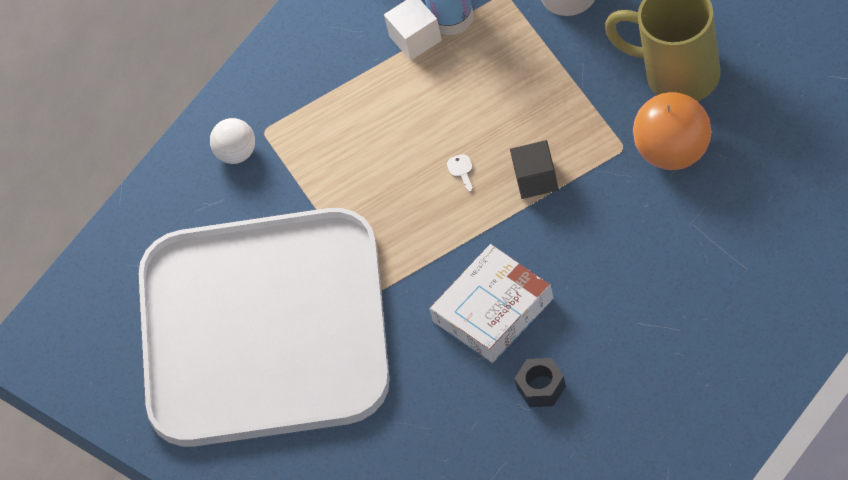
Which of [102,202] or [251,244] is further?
[102,202]

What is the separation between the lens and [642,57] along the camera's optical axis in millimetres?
3530

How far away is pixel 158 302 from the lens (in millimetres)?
3483

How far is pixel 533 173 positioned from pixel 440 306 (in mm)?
156

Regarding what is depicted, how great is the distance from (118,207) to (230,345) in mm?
197

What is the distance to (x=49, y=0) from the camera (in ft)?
12.629

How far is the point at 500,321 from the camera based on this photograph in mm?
3397

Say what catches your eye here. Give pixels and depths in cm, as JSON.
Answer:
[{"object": "cube", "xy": [412, 28], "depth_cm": 356.5}, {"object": "nut", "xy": [545, 393], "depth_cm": 335.7}]

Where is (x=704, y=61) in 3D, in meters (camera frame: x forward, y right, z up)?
(3.478, 0.259, 0.165)

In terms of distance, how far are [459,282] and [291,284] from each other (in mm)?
162

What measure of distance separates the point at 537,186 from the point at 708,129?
16.6 cm

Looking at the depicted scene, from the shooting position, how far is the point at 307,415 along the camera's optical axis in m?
3.398

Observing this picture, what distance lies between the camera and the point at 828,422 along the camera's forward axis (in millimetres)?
2975

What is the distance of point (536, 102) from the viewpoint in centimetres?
354.6

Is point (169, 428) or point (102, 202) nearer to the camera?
point (169, 428)

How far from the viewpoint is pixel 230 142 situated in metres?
3.524

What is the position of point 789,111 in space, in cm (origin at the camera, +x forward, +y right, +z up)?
(350.3, 34.0, 12.0)
